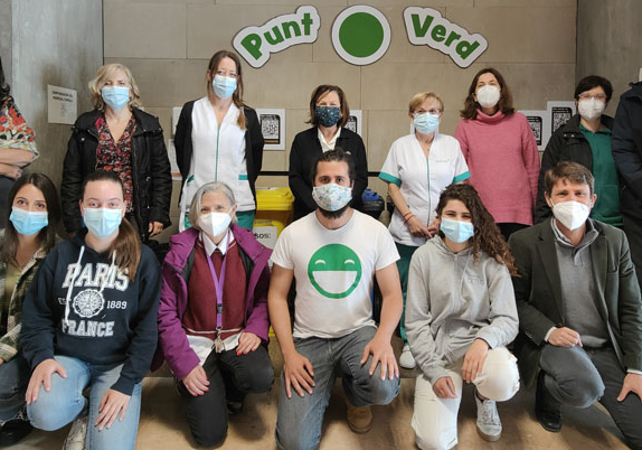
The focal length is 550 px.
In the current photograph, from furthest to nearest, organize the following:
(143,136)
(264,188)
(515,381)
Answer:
(264,188)
(143,136)
(515,381)

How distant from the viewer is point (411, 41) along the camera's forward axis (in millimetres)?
4766

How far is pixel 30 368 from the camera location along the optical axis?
94.8 inches

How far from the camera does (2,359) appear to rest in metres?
2.37

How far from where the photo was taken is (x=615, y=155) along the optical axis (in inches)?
121

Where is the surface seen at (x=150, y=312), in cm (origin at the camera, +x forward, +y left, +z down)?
(245, 75, 39)

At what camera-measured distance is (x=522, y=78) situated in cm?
476

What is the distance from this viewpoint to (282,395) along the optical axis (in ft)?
8.05

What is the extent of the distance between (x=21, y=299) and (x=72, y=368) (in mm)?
451

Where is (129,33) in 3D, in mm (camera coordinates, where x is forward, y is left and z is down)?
(4803, 1632, -1631)

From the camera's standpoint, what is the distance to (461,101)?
189 inches

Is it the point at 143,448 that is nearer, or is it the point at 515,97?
the point at 143,448

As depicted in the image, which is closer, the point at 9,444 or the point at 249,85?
the point at 9,444

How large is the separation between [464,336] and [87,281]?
5.64ft

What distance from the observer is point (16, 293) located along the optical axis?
252 centimetres

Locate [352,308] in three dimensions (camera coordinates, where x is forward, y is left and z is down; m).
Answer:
(2.61, -0.15, 0.40)

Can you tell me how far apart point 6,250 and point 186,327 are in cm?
87

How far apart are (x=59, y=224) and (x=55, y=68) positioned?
1.85 meters

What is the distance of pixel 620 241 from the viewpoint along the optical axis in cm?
262

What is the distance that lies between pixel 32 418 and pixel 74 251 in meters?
0.71

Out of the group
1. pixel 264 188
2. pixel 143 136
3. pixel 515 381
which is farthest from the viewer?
pixel 264 188

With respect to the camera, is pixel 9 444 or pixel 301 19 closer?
pixel 9 444

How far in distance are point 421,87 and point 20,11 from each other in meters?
3.02
